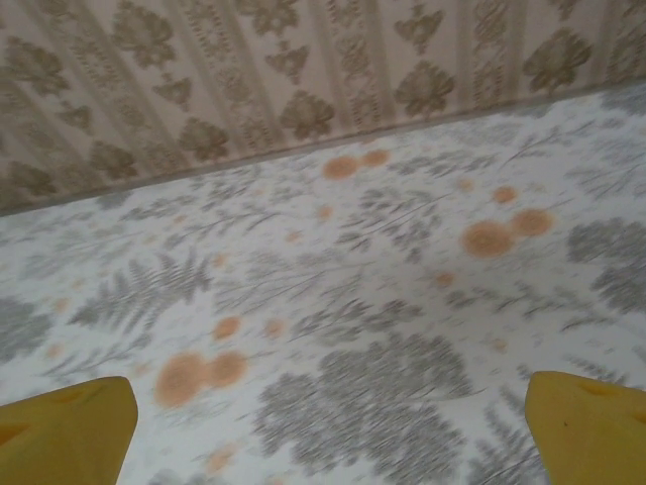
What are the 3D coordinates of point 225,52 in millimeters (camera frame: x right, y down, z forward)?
(-110, -207, 428)

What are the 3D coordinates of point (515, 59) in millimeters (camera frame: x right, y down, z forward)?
(207, -200, 427)

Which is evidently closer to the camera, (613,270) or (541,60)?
(613,270)

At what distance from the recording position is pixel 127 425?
0.299 feet

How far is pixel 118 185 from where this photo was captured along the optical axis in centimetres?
55.8

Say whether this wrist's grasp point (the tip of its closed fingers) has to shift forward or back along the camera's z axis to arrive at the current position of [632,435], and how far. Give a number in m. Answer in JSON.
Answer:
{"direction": "back", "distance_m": 0.030}

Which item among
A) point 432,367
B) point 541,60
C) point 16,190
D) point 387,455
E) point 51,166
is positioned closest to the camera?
point 387,455

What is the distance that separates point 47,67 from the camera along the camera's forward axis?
1.455ft

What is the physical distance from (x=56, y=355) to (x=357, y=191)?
13.34 inches

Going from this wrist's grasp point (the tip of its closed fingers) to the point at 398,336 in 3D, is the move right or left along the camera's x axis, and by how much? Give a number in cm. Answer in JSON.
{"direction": "right", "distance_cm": 5.4}

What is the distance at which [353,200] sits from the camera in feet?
1.335

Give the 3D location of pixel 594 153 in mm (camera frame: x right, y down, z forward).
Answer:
(251, -83, 364)

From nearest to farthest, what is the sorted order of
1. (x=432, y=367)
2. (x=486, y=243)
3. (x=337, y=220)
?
(x=432, y=367) < (x=486, y=243) < (x=337, y=220)

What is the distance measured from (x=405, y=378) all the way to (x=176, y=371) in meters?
0.191

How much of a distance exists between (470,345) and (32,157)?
0.607 metres

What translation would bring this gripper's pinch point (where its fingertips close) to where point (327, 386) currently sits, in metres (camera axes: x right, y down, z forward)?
(0.000, 0.071, 0.197)

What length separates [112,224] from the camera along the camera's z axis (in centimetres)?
48.9

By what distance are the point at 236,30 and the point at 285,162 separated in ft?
0.488

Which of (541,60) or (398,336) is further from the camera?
(541,60)

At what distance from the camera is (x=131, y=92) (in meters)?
0.465

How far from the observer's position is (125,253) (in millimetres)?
448

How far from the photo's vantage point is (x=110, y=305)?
40.1 cm

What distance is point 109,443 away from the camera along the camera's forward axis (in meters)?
0.084

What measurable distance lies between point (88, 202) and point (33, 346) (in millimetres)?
217

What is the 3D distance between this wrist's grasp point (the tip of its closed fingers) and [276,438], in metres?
0.212

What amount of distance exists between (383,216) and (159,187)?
0.306m

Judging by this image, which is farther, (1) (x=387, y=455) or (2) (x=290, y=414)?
(2) (x=290, y=414)
